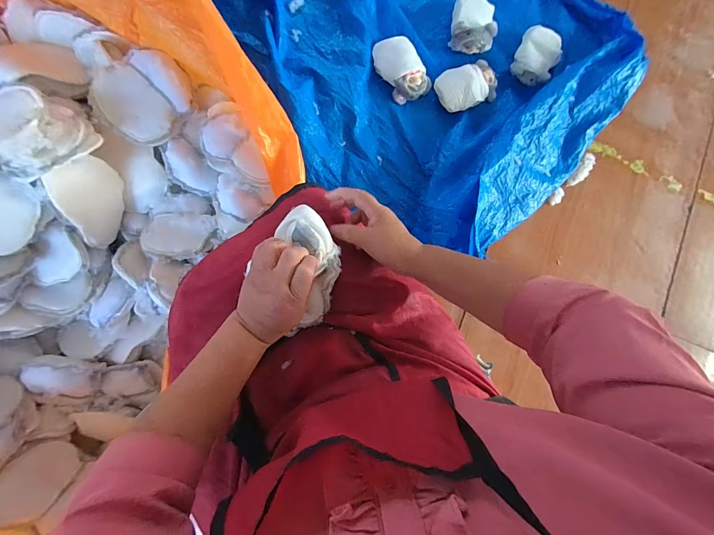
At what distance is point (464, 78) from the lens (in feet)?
2.751

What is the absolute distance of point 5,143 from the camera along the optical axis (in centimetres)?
44.4

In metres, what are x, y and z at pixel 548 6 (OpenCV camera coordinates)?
(0.568, -0.773, 0.928)

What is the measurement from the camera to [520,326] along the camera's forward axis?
34.6 cm

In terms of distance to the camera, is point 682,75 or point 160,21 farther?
point 682,75

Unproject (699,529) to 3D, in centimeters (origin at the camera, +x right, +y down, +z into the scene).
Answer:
(15.0, 11.4, 13.7)

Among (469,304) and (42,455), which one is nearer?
(469,304)

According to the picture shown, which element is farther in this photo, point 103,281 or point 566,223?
point 566,223

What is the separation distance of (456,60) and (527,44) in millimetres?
198

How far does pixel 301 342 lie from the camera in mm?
446

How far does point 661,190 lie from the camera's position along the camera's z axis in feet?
3.151

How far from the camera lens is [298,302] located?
1.187 feet

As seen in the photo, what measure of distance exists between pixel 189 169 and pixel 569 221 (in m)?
1.025

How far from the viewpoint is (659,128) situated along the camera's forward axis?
96.9cm

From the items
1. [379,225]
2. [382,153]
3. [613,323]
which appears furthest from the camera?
[382,153]

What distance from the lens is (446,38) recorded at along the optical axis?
2.996ft

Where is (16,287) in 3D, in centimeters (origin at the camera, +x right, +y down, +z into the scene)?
(-62.6, 3.6, 57.5)

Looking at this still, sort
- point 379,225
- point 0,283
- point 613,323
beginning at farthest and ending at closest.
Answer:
point 0,283 > point 379,225 > point 613,323

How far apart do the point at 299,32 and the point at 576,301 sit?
0.963m

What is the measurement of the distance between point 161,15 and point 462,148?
69.3 centimetres

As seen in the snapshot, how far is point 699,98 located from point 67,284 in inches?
68.58

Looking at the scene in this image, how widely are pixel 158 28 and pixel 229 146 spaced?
22.8cm

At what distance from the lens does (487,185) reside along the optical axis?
0.809 metres
